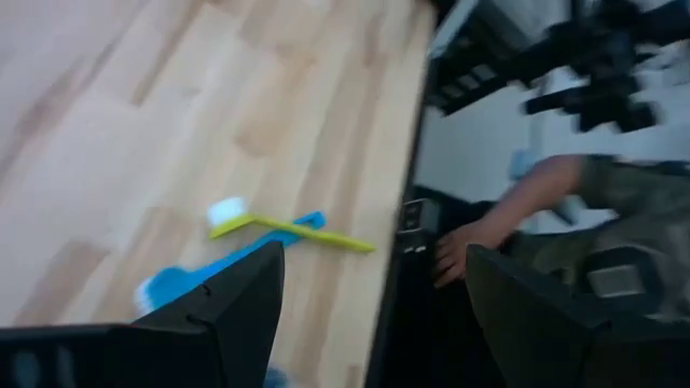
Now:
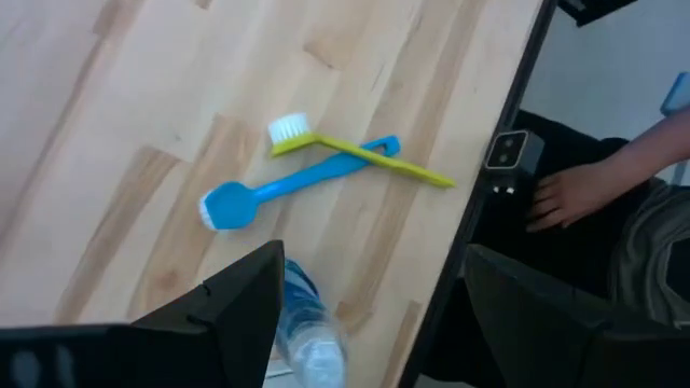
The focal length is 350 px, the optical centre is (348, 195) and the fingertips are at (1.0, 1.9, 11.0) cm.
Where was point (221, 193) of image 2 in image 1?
[160, 279]
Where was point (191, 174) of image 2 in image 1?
[124, 263]
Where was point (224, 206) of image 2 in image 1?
[164, 291]
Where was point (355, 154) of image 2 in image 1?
[288, 230]
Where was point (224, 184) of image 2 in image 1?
[163, 271]
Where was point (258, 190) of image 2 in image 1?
[196, 272]
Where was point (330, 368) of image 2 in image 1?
out of view
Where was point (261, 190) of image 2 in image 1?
[199, 272]
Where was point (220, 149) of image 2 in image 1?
[155, 236]
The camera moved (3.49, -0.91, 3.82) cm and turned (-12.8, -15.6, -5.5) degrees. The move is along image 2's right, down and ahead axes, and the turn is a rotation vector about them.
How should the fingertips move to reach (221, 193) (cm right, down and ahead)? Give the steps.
In image 1: (160, 279)
Lens distortion: small
With the camera's turn undone = (160, 279) rotated by (12.8, 15.6, 5.5) degrees = (270, 183)
Parallax in x = 270 - 221 = 49 px
Pixels from centre = 270 - 348 = -78 px
Depth = (focal length * move right - pixels from centre * move ahead) / parallax = (350 * 3.49 - (-78) * 3.82) / 49 = (1221.5 - (-297.96)) / 49 = 1519.46 / 49 = 31.0 cm
Right of the camera = (x - centre x) * depth / focal length = (221 - 348) * 31.0 / 350 = -11.2 cm
Down from the camera = (y - centre y) * depth / focal length = (193 - 195) * 31.0 / 350 = -0.2 cm
From the fingertips = (right, down, depth) - fingertips = (-11.2, -0.2, 31.0) - (1.0, 1.9, 11.0) = (-12.2, -2.1, 20.0) cm
Is that point where the fingertips would close? no
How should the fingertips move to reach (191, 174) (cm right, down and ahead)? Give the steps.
In image 1: (124, 263)
Lens distortion: small
With the camera's turn undone = (124, 263) rotated by (12.8, 15.6, 5.5) degrees = (241, 166)
Parallax in x = 241 - 191 = 50 px
Pixels from centre = 241 - 348 = -107 px
Depth = (focal length * move right - pixels from centre * move ahead) / parallax = (350 * 3.49 - (-107) * 3.82) / 50 = (1221.5 - (-408.74)) / 50 = 1630.24 / 50 = 32.6 cm
Right of the camera = (x - centre x) * depth / focal length = (191 - 348) * 32.6 / 350 = -14.6 cm
Down from the camera = (y - centre y) * depth / focal length = (174 - 195) * 32.6 / 350 = -2.0 cm
From the fingertips = (right, down, depth) - fingertips = (-14.6, -2.0, 32.6) - (1.0, 1.9, 11.0) = (-15.6, -3.9, 21.6) cm
Is that point where the fingertips would close? no
